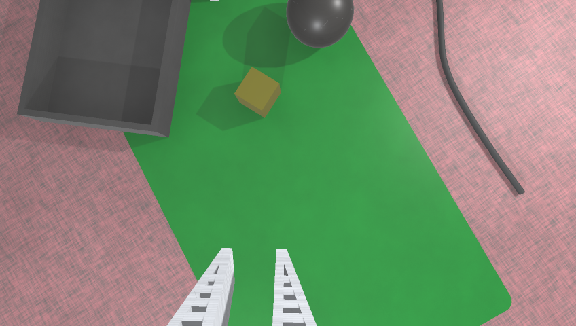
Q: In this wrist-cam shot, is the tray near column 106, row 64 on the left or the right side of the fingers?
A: left
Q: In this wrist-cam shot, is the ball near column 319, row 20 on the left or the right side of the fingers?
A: right
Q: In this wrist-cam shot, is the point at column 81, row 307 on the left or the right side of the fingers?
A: left
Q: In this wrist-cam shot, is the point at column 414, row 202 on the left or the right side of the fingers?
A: right
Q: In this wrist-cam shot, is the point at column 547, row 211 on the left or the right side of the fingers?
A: right
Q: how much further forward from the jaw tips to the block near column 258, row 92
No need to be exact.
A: 23 centimeters
